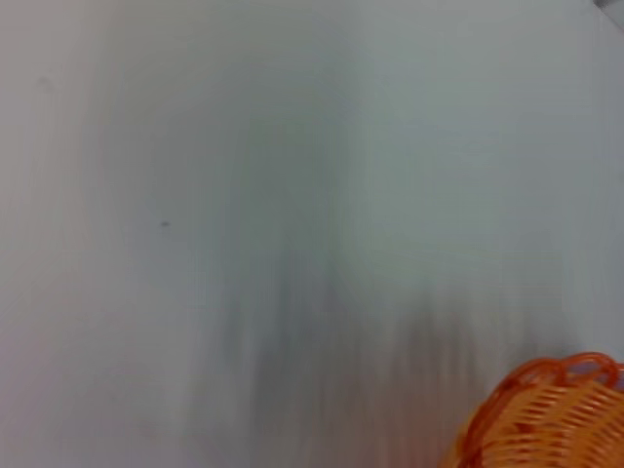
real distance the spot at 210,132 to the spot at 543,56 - 0.27 meters
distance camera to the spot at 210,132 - 0.20 meters
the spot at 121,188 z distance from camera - 0.17 meters
